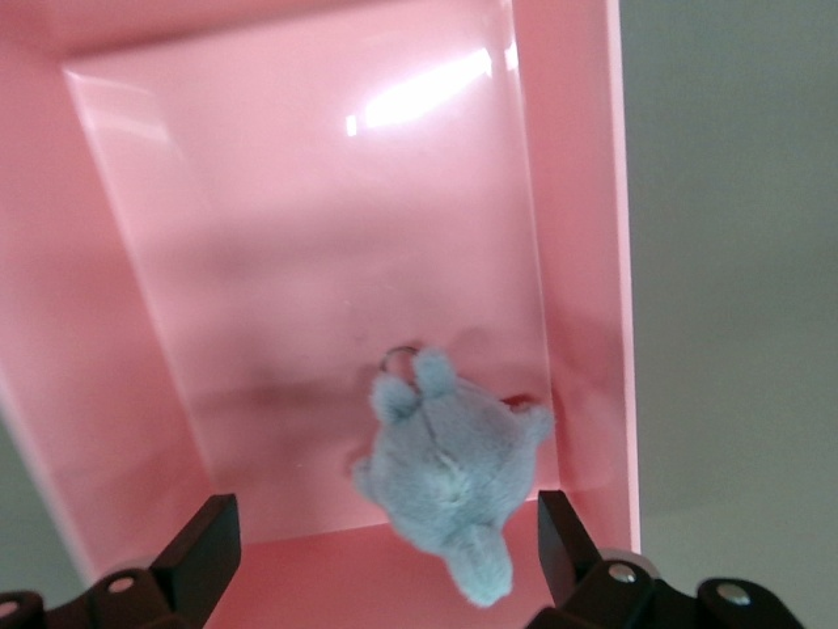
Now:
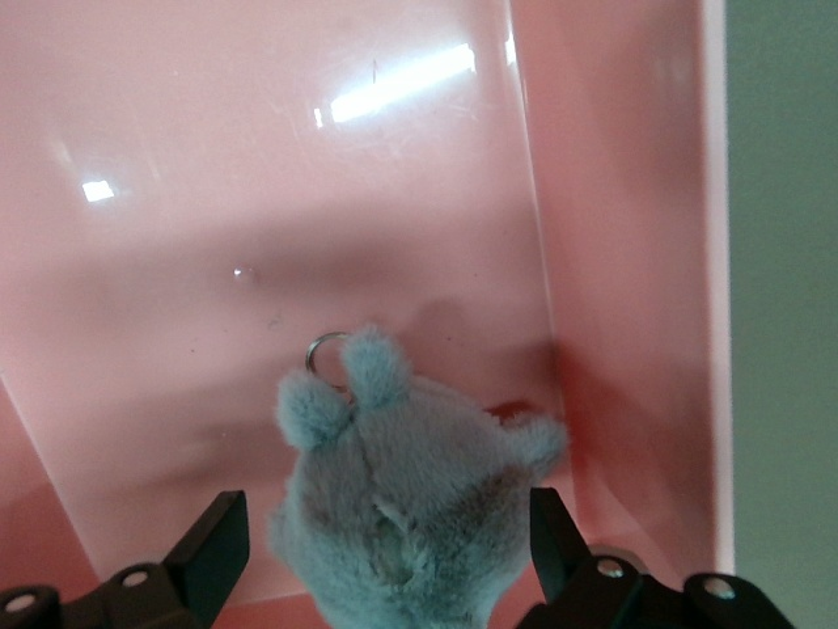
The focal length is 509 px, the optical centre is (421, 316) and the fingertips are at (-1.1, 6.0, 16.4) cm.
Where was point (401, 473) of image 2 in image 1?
[452, 438]
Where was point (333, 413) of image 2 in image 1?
[408, 400]
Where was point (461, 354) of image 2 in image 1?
[485, 362]
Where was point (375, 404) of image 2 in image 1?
[434, 395]
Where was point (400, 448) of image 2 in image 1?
[451, 423]
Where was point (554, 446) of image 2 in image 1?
[545, 425]
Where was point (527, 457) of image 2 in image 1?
[527, 431]
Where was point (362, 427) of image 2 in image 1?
[426, 410]
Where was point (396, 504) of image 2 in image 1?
[450, 456]
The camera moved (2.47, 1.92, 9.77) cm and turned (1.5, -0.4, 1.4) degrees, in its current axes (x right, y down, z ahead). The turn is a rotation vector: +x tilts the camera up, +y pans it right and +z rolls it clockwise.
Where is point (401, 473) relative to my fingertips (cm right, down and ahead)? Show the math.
Same point in image 1: (452, 438)
Lens distortion: small
With the camera's turn undone = (452, 438) rotated by (-1.5, 0.4, -1.4) degrees = (459, 451)
Disparity in x = 459 - 401 = 58 px
Pixels from centre = 459 - 421 = 38 px
Depth = (focal length · move right - pixels from centre · move ahead) / disparity = (509 · 2.47 - 38 · 9.77) / 58 = (1257.23 - 371.26) / 58 = 885.97 / 58 = 15.3 cm
Right of the camera = (x - centre x) · depth / focal length = (401 - 421) · 15.3 / 509 = -0.6 cm
Down from the camera = (y - centre y) · depth / focal length = (473 - 316) · 15.3 / 509 = 4.7 cm
From the fingertips = (right, down, depth) - fingertips = (-0.6, 4.7, 15.3) - (-1.1, 6.0, 16.4) = (0.5, -1.3, -1.1) cm
Would closing now pinch that exact spot? maybe
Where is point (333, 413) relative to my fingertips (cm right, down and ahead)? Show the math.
Same point in image 1: (408, 400)
Lens distortion: small
With the camera's turn undone = (408, 400) rotated by (-1.5, 0.4, -1.4) degrees = (414, 414)
Disparity in x = 414 - 333 = 81 px
Pixels from centre = 414 - 421 = -7 px
Depth = (focal length · move right - pixels from centre · move ahead) / disparity = (509 · 2.47 - (-7) · 9.77) / 81 = (1257.23 - (-68.39)) / 81 = 1325.62 / 81 = 16.4 cm
Right of the camera = (x - centre x) · depth / focal length = (333 - 421) · 16.4 / 509 = -2.8 cm
Down from the camera = (y - centre y) · depth / focal length = (413 - 316) · 16.4 / 509 = 3.1 cm
From the fingertips = (right, down, depth) - fingertips = (-2.8, 3.1, 16.4) - (-1.1, 6.0, 16.4) = (-1.7, -2.9, 0.0) cm
Would closing now pinch that exact spot? no
